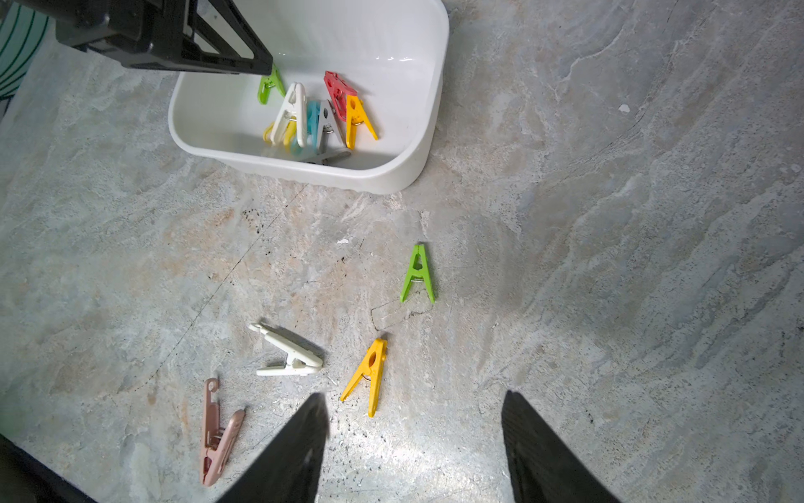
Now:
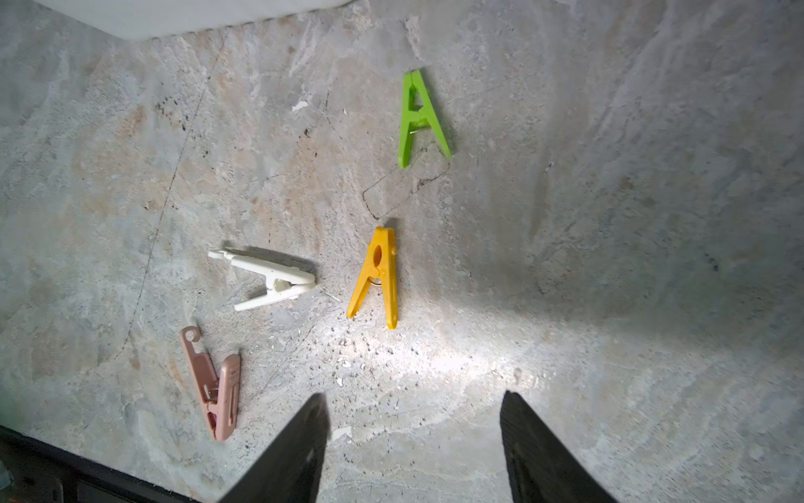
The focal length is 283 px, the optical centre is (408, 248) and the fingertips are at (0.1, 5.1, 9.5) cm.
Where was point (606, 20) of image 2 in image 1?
[536, 248]
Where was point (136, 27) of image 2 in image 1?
[246, 166]
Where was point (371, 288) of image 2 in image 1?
[361, 381]
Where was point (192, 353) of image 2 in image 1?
[209, 402]
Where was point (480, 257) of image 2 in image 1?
[442, 376]
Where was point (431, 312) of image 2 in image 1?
[401, 409]
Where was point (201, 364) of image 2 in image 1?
[211, 412]
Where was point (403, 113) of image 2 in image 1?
[409, 266]
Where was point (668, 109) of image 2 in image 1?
[568, 309]
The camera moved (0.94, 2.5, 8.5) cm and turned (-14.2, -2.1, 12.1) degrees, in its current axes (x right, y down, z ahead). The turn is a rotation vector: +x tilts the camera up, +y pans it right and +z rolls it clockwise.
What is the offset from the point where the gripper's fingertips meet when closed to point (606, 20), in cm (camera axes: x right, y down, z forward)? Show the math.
Same point in image 1: (536, 248)
Lens distortion: small, but non-square pixels can throw off triangulation
Depth ≈ 14.2 cm
Right of the camera ≈ 9.9 cm
Down from the camera ≈ -10.7 cm
From the fingertips = (right, down, depth) − fingertips = (9.9, -10.7, 14.2) − (0.1, 5.1, 9.5) = (9.8, -15.8, 4.7) cm
Would closing now pinch that exact spot? no
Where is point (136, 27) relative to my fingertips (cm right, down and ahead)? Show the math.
Same point in image 1: (246, 166)
Lens distortion: small
With the camera's turn undone = (246, 166) rotated by (14.2, 2.1, -12.1) degrees = (223, 125)
Disparity in y = 125 − 27 = 98 px
Pixels from centre = 125 − 248 = -123 px
Depth = (focal length × move down − pixels from centre × move ahead) ÷ disparity = (283 × 2.5 − (-123) × 8.5) ÷ 98 = (707.5 − (-1045.5)) ÷ 98 = 1753 ÷ 98 = 17.9 cm
Right of the camera ≈ -17.3 cm
Down from the camera ≈ -13.0 cm
From the fingertips = (right, down, depth) − fingertips = (-17.3, -13.0, 17.9) − (0.1, 5.1, 9.5) = (-17.4, -18.1, 8.4) cm
Would closing now pinch that exact spot? no
